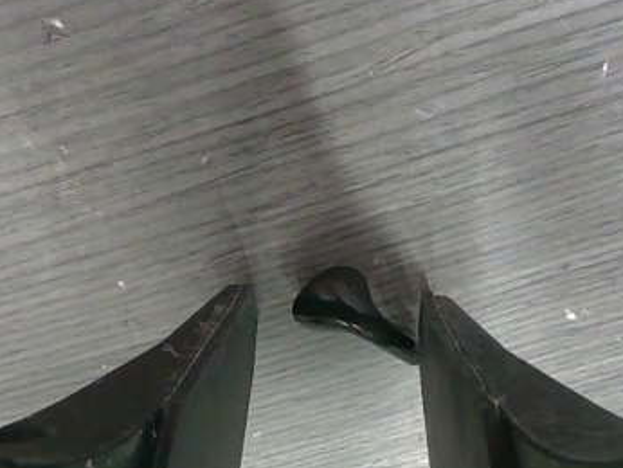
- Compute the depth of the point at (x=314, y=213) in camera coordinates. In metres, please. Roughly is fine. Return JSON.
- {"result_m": 0.14}
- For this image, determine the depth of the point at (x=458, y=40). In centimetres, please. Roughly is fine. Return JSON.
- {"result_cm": 13}
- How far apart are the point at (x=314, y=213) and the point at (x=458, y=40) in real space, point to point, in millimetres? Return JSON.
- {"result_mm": 44}
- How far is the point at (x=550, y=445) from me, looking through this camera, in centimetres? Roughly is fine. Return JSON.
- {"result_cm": 7}
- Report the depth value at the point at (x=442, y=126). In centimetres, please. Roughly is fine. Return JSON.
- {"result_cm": 14}
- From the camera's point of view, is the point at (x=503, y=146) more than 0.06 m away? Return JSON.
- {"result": true}
